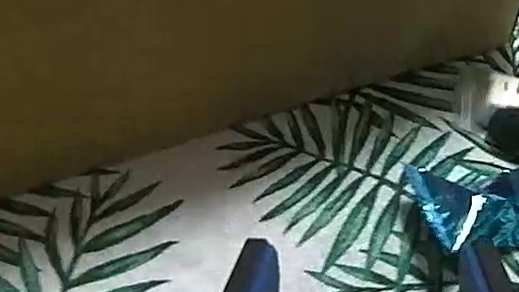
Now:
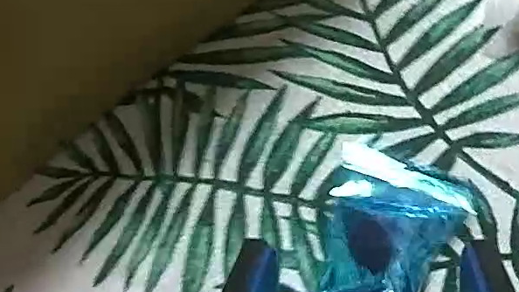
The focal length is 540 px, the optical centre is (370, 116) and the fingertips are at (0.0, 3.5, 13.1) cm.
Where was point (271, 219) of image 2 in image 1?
[418, 216]
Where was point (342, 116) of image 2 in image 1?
[487, 164]
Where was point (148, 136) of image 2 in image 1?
[334, 132]
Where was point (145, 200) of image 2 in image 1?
[321, 174]
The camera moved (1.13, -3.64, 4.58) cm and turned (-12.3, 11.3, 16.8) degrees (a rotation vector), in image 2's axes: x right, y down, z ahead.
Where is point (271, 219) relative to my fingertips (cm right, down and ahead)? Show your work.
Match in image 1: (418, 216)
Lens distortion: small
Without the rotation = (418, 216) rotated by (12.3, -11.3, -16.8) degrees = (322, 98)
Shift in y = 98 − 219 = -121 px
Pixels from centre = 98 − 116 = -18 px
Depth = (focal length × move down − pixels from centre × move ahead) / shift = (540 × (-3.64) − (-18) × 4.58) / (-121) = (-1965.6 − (-82.44)) / (-121) = -1883.16 / (-121) = 15.6 cm
Right of the camera = (x − centre x) × depth / focal length = (271 − 370) × 15.6 / 540 = -2.9 cm
Down from the camera = (y − centre y) × depth / focal length = (219 − 116) × 15.6 / 540 = 3.0 cm
From the fingertips = (right, down, depth) − fingertips = (-2.9, 3.0, 15.6) − (0.0, 3.5, 13.1) = (-2.9, -0.5, 2.5) cm
Between the fingers? no
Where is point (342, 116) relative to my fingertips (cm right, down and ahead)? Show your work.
Match in image 1: (487, 164)
Lens distortion: small
Without the rotation = (487, 164) rotated by (12.3, -11.3, -16.8) degrees = (372, 29)
Shift in y = 29 − 116 = -87 px
Pixels from centre = 29 − 116 = -87 px
Depth = (focal length × move down − pixels from centre × move ahead) / shift = (540 × (-3.64) − (-87) × 4.58) / (-87) = (-1965.6 − (-398.46)) / (-87) = -1567.14 / (-87) = 18.0 cm
Right of the camera = (x − centre x) × depth / focal length = (342 − 370) × 18.0 / 540 = -0.9 cm
Down from the camera = (y − centre y) × depth / focal length = (116 − 116) × 18.0 / 540 = 0.0 cm
From the fingertips = (right, down, depth) − fingertips = (-0.9, 0.0, 18.0) − (0.0, 3.5, 13.1) = (-0.9, -3.5, 4.9) cm
Between the fingers? no
